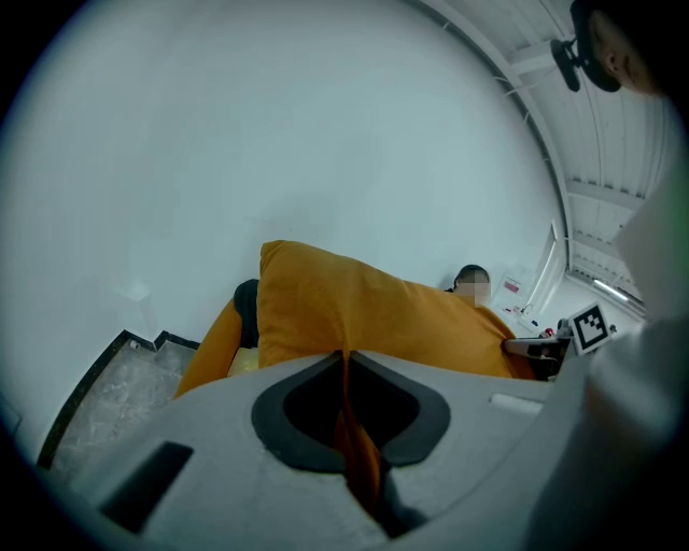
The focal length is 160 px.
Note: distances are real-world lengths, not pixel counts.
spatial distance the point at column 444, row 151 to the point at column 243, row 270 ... 47.9 inches
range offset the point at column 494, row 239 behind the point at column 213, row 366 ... 24.6 inches
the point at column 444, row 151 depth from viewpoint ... 27.2 inches
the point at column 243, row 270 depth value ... 27.1 inches
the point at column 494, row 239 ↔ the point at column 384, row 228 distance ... 41.3 inches
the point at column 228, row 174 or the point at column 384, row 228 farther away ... The point at column 384, row 228
